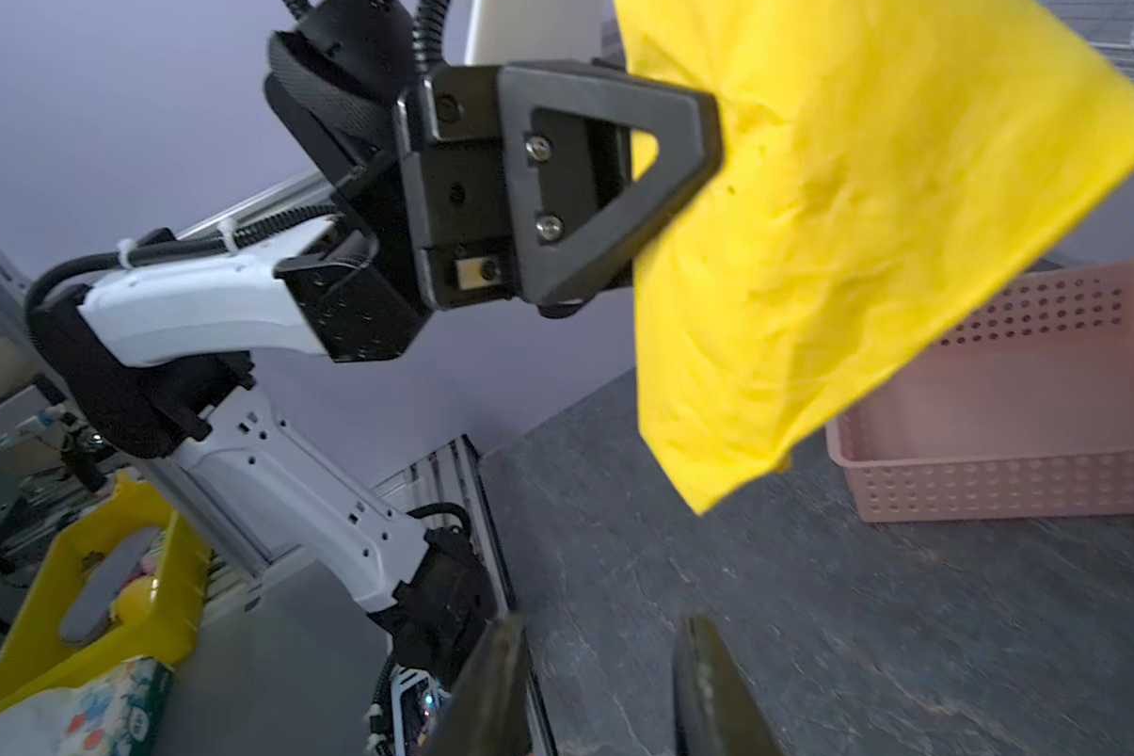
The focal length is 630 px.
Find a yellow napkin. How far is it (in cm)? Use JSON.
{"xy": [929, 126], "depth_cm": 10.3}
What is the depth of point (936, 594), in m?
0.503
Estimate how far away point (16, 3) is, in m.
0.569
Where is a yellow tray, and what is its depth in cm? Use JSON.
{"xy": [32, 644], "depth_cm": 75.8}
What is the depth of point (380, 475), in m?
0.853
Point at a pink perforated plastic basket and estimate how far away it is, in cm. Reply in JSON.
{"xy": [1086, 405], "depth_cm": 58.0}
